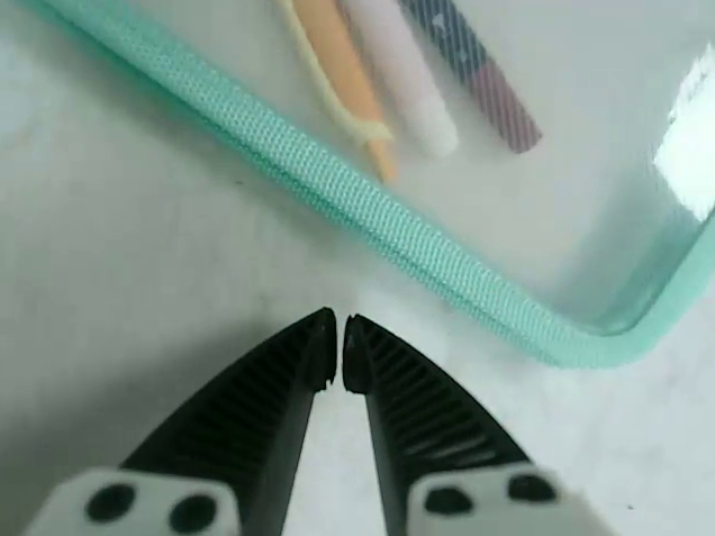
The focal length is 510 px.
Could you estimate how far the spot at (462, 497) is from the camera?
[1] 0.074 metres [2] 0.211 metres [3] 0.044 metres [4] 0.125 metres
[1] 0.074 metres
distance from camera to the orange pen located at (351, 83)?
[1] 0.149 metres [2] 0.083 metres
[1] 0.149 metres
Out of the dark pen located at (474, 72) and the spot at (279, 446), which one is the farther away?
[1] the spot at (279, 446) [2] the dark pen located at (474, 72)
[2] the dark pen located at (474, 72)
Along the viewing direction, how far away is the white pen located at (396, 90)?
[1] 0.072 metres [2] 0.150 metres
[2] 0.150 metres
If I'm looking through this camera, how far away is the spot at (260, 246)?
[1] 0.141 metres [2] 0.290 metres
[1] 0.141 metres
